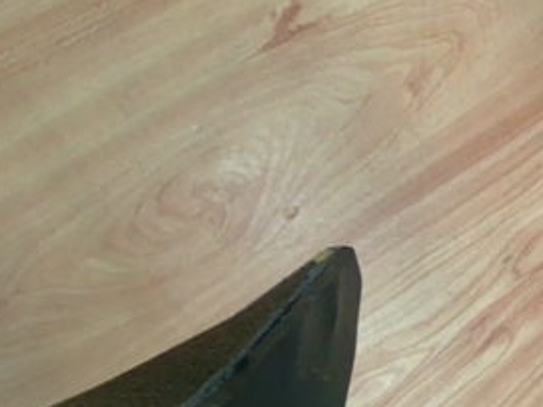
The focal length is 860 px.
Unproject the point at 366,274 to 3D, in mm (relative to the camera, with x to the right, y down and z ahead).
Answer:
(36, 26, 326)

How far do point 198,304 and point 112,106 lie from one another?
0.072 m

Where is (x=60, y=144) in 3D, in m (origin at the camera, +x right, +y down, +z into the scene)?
(-0.064, -0.019, 0.304)

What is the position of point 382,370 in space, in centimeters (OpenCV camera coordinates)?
(4.2, 6.2, 32.5)

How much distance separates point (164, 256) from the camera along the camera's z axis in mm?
310

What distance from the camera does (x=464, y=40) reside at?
13.41 inches

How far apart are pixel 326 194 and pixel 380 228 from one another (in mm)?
24

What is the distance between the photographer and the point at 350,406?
32.2cm

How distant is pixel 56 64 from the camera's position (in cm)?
30.5

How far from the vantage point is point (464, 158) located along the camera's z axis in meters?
0.339

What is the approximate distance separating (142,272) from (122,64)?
6.9 cm

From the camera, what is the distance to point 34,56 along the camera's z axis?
304 mm

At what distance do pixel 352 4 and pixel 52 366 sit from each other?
0.161 metres

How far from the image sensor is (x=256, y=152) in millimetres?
319

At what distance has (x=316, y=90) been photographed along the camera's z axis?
325mm

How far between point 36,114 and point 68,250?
0.044 metres

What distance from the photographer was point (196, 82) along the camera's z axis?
315mm
